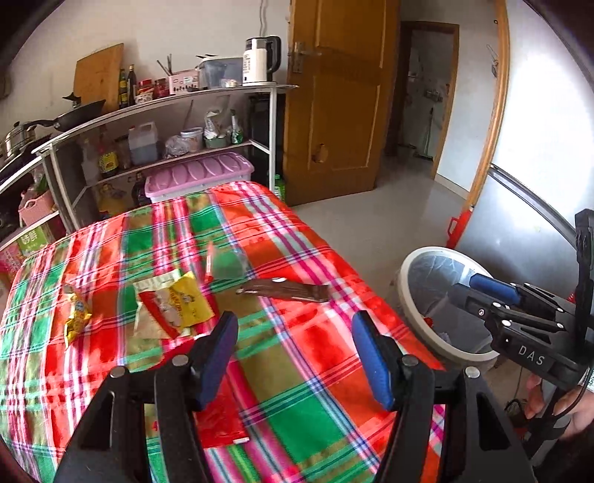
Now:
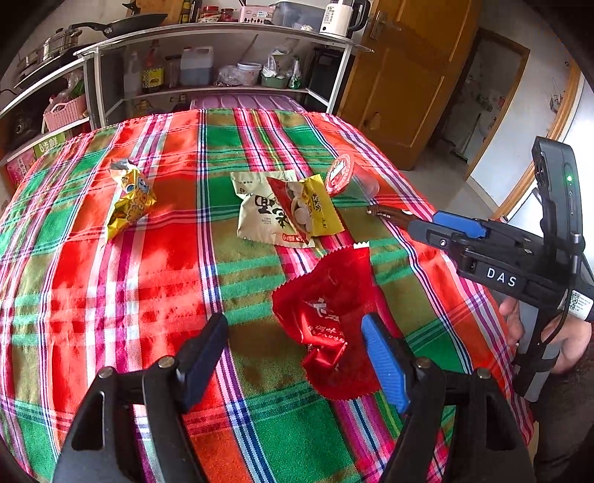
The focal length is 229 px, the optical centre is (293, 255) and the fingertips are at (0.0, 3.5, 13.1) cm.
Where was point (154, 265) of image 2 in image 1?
[94, 359]
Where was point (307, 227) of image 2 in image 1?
[176, 322]
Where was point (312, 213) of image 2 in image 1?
[182, 308]
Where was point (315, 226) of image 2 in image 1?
[185, 319]
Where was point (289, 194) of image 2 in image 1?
[157, 301]
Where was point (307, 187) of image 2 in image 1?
[175, 289]
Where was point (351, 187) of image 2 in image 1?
[229, 267]
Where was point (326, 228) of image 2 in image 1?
[197, 317]
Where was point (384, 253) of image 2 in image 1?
[246, 330]
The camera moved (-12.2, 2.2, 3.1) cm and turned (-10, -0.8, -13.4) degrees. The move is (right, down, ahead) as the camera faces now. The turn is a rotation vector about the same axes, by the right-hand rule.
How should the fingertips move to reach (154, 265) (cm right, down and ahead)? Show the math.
In image 1: (94, 359)
Lens distortion: too large to triangulate
Depth ~ 12.7 cm
Right of the camera ~ -8.9 cm
Down from the camera ~ 0.6 cm
Offset = (right, down, depth) - fingertips = (-8.9, 0.6, 12.7) - (0.0, 3.5, 13.1) = (-8.9, -2.9, -0.4) cm
Is that point where the fingertips would close? no
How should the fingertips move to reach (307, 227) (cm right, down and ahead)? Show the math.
In image 1: (176, 322)
Lens distortion: too large to triangulate
Depth ~ 15.8 cm
Right of the camera = (x - centre x) * depth / focal length = (307 - 293) * 15.8 / 229 = 1.0 cm
Down from the camera = (y - centre y) * depth / focal length = (227 - 255) * 15.8 / 229 = -1.9 cm
Offset = (right, down, depth) - fingertips = (1.0, -1.9, 15.8) - (0.0, 3.5, 13.1) = (1.0, -5.4, 2.7) cm
Is that point where the fingertips would close? no
